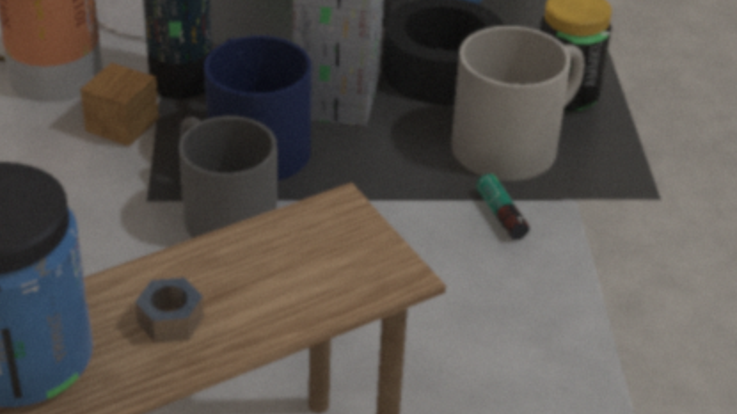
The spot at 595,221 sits 84.5 inches from the camera.
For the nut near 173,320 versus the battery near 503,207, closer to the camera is the nut.
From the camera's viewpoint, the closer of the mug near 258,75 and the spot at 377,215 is the spot at 377,215.
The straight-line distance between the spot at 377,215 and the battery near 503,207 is 11.3 inches.
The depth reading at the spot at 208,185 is 39.5 inches.
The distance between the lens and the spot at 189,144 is 41.0 inches.
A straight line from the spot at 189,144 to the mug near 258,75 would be 5.1 inches long.
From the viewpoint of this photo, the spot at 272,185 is 40.7 inches away.
